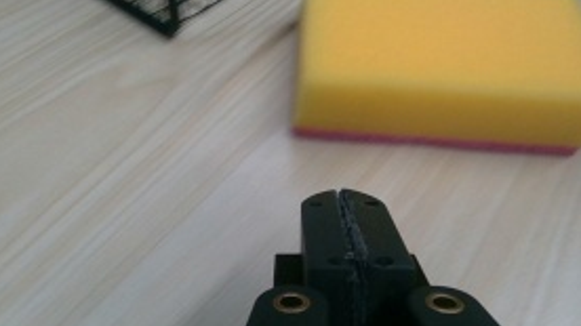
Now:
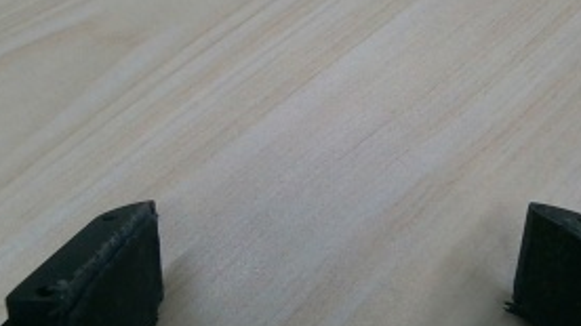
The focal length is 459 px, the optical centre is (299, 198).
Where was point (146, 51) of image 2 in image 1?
[1, 220]
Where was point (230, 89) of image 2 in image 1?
[86, 254]
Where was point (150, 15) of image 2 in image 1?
[6, 179]
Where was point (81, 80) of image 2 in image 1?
out of view
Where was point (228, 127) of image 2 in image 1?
[84, 296]
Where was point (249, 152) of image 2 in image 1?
[105, 321]
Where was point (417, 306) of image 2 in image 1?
out of view
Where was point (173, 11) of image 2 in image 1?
[29, 173]
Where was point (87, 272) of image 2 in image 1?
on the gripper
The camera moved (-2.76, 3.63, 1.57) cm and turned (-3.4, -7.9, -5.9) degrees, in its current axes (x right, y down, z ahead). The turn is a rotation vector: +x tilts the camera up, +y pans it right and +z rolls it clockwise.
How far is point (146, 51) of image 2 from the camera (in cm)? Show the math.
Match in image 1: (1, 220)
Lens distortion: small
With the camera's turn undone = (1, 220) rotated by (3.4, 7.9, 5.9) degrees = (85, 167)
Shift in y = 167 - 51 = 116 px
Pixels from centre = 167 - 198 = -31 px
Depth = (focal length * move down - pixels from centre * move ahead) / shift = (459 * 3.63 - (-31) * 1.57) / 116 = (1666.17 - (-48.67)) / 116 = 1714.84 / 116 = 14.8 cm
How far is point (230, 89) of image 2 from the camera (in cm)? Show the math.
Match in image 1: (86, 254)
Lens distortion: small
With the camera's turn undone = (86, 254) rotated by (3.4, 7.9, 5.9) degrees = (156, 207)
Shift in y = 207 - 89 = 118 px
Pixels from centre = 207 - 198 = 9 px
Depth = (focal length * move down - pixels from centre * move ahead) / shift = (459 * 3.63 - 9 * 1.57) / 118 = (1666.17 - 14.13) / 118 = 1652.04 / 118 = 14.0 cm
